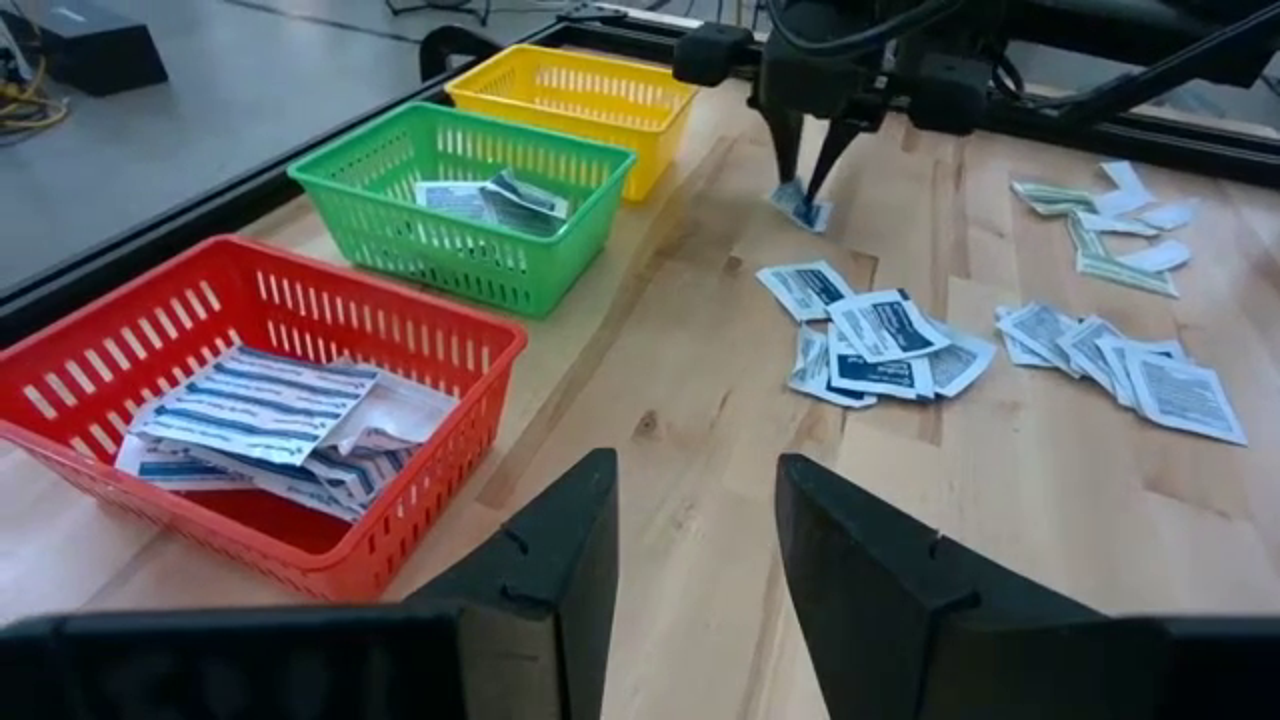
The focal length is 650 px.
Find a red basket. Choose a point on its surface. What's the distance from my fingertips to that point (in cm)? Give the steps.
Where the fingertips would meet: pixel (705, 479), depth ≈ 11.0 cm
Red basket: pixel (247, 293), depth ≈ 28.2 cm
Forward = object depth - fingertip depth = 28.2 - 11.0 = 17.2 cm
Right of the fingertips ≈ -18.5 cm
Down from the fingertips ≈ -5.1 cm
Total distance = √(forward² + right² + down²) = √(17.2² + (-18.5)² + (-5.1)²) = 25.8 cm
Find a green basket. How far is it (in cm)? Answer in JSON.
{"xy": [509, 269], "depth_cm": 31.6}
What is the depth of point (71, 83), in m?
2.540
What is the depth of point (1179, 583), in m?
0.250
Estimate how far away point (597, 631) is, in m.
0.083
